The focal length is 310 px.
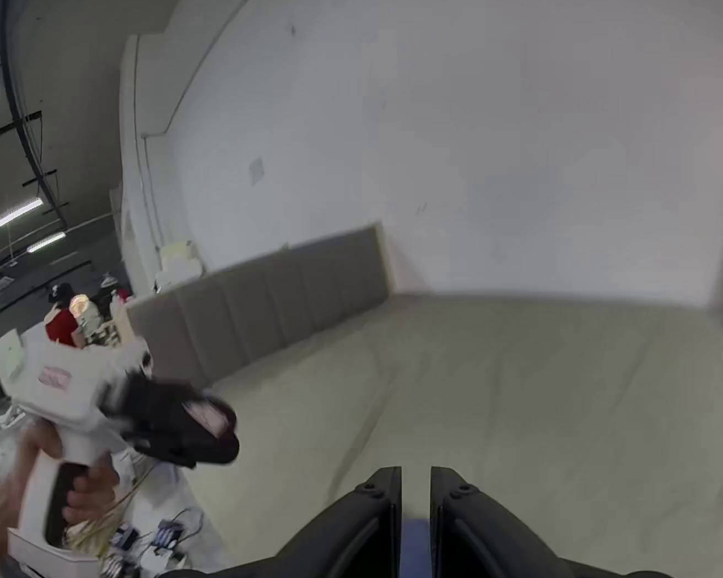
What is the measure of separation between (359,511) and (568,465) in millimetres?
404

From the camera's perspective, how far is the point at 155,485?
1.108 metres

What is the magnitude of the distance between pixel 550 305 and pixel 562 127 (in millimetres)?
630

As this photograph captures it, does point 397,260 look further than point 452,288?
Yes

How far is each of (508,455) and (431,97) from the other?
4.369 ft

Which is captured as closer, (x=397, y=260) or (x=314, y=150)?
(x=397, y=260)

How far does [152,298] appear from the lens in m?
0.873

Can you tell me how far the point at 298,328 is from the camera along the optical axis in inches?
47.78

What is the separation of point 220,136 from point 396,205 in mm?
2241

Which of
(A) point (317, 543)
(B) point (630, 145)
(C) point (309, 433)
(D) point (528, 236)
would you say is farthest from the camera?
(D) point (528, 236)

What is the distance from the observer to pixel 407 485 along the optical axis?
0.373 metres

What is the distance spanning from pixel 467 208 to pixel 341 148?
802mm

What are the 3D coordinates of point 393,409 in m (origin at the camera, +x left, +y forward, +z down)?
(-0.058, 0.576, 0.234)

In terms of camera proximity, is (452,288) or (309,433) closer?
(309,433)

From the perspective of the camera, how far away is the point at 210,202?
322.0cm

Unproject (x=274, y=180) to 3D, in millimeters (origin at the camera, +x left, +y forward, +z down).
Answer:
(641, 2170, -788)

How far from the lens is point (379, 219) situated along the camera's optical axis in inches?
61.72

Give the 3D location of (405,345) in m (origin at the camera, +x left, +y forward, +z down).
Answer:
(-0.127, 0.884, 0.162)

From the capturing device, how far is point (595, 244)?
863mm

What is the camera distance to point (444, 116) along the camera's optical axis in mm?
1155

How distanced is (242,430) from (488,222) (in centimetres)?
109.7

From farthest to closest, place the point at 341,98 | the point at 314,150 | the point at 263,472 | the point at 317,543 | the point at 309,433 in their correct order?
the point at 314,150
the point at 341,98
the point at 309,433
the point at 263,472
the point at 317,543

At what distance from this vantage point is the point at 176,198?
13.966 feet
